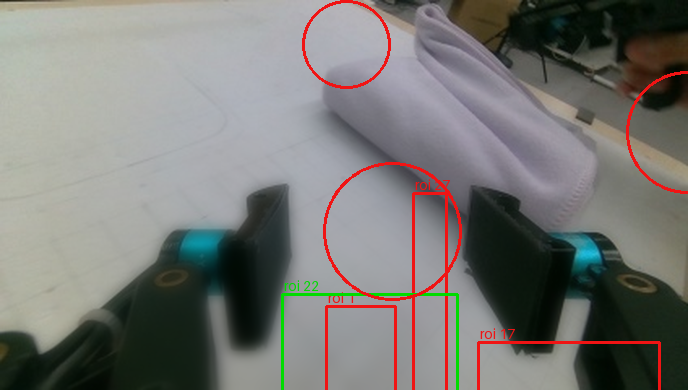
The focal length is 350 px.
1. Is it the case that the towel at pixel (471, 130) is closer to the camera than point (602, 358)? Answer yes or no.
no
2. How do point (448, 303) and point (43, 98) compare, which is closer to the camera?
point (448, 303)
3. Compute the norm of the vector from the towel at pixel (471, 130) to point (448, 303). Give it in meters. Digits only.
0.109
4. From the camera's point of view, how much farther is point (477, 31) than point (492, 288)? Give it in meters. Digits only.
2.465
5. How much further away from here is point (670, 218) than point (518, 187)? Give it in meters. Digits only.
0.082
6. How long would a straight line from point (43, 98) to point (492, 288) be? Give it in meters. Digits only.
0.278
